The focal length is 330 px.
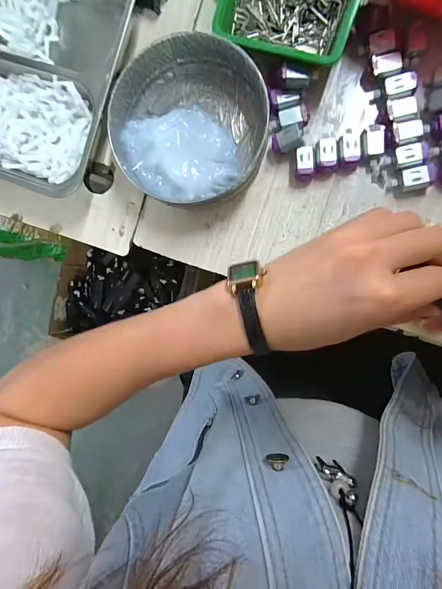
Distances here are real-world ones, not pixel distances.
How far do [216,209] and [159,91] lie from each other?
0.13 metres

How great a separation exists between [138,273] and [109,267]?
0.242 ft

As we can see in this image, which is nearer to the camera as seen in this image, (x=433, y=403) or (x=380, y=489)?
(x=380, y=489)

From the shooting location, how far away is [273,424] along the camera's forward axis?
0.986ft

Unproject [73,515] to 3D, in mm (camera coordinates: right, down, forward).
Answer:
(-95, 142, 214)

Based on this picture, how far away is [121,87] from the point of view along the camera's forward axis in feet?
0.98

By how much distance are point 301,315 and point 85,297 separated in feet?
2.26

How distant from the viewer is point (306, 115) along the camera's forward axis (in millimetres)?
297

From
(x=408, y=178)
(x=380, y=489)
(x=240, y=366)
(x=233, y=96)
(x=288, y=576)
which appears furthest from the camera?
(x=240, y=366)

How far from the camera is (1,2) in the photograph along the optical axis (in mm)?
323

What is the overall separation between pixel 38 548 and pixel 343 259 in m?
0.23

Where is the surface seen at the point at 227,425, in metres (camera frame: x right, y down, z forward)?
(0.006, 0.122, 0.309)

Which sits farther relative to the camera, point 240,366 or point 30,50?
point 240,366

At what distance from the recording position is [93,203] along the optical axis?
0.34 meters

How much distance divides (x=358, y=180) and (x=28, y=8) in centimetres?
36.2

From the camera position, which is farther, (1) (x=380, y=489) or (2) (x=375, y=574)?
(1) (x=380, y=489)

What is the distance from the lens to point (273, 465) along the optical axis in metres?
0.23

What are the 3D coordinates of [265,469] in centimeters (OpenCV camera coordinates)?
(3.2, 12.3, 23.4)

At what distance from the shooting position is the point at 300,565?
0.17 meters

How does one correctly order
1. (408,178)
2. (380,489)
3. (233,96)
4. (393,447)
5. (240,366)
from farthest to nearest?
(240,366) → (233,96) → (408,178) → (393,447) → (380,489)

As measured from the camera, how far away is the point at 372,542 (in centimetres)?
18.8

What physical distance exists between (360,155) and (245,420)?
26.2 centimetres

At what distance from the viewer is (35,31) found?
1.084 feet
